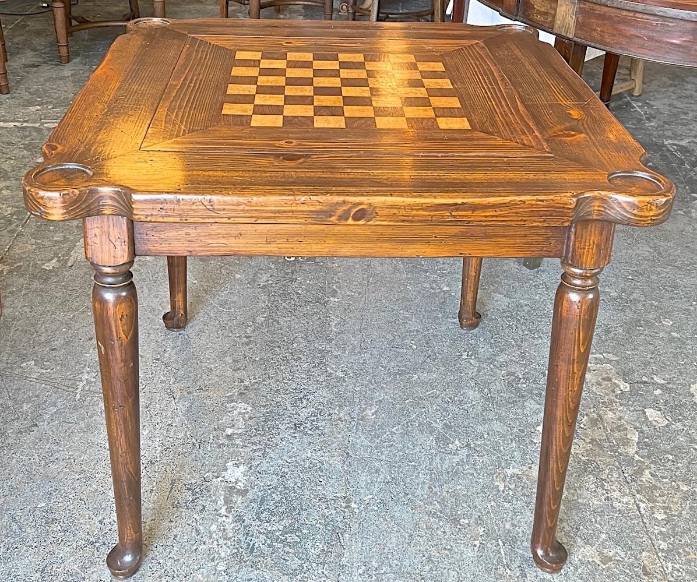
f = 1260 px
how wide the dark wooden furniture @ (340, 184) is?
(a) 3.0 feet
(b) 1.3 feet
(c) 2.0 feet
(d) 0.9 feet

a

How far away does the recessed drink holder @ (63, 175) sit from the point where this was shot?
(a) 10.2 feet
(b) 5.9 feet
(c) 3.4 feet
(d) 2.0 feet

b

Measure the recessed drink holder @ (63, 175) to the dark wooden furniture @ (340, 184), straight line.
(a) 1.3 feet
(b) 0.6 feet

a

